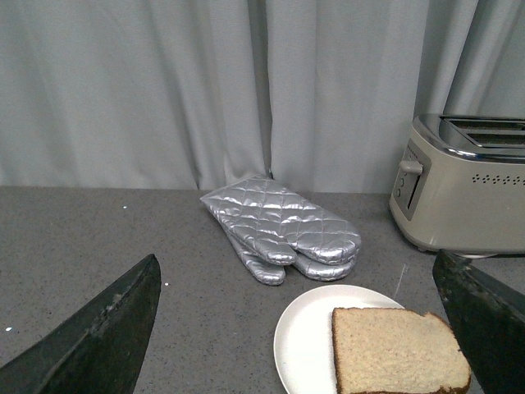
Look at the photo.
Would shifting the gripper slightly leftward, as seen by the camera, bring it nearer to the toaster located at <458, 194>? No
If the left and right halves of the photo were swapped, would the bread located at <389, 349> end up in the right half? No
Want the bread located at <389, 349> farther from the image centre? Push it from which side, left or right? Left
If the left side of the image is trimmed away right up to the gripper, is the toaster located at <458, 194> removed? No
